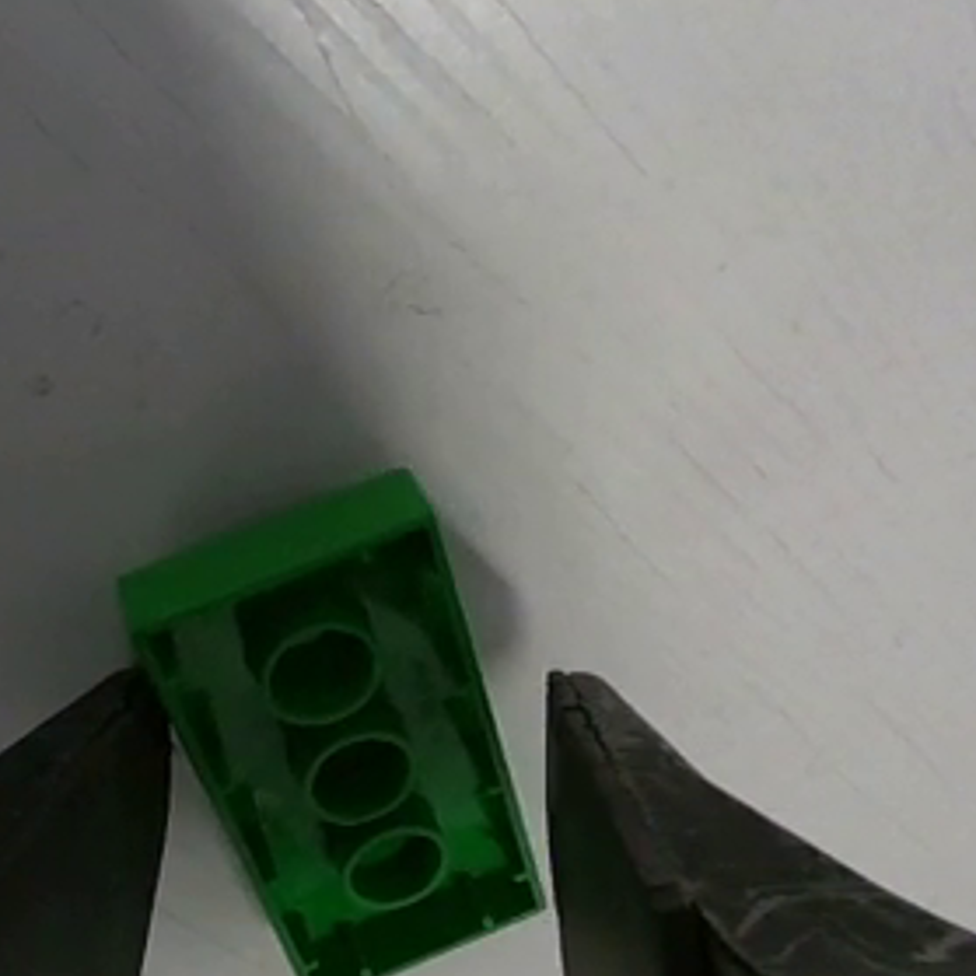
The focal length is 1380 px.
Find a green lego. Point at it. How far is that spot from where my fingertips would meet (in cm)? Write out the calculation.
Where the fingertips would meet: at (351, 699), depth ≈ 14.9 cm
Green lego: at (306, 645), depth ≈ 14.4 cm
Ahead = object depth − fingertip depth = 14.4 − 14.9 = -0.5 cm
Right of the fingertips ≈ -0.5 cm
Down from the fingertips ≈ -0.6 cm
Total distance = √(ahead² + right² + down²) = √((-0.5)² + (-0.5)² + (-0.6)²) = 0.9 cm
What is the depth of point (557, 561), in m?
0.156
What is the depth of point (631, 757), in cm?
11.3
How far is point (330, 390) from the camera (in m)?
0.136
